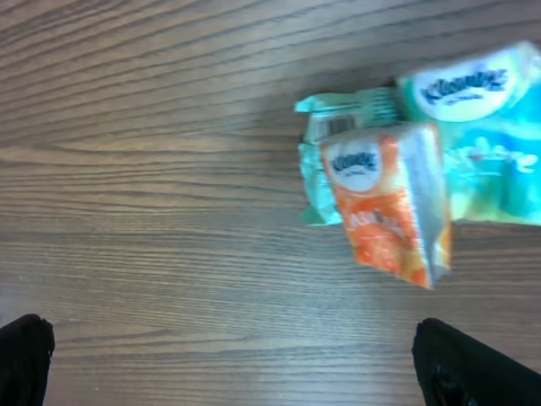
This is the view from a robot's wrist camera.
[request] How wide is the packet at pixel [382, 161] where the fingers would close on it?
[reply] 4.8 centimeters
[request] open gripper how much for the white label at pixel [462, 90]?
[reply] 2.3 centimeters
[request] What is the Euclidean distance between the white label at pixel [462, 90] and the packet at pixel [382, 161]?
[reply] 4.1 centimeters
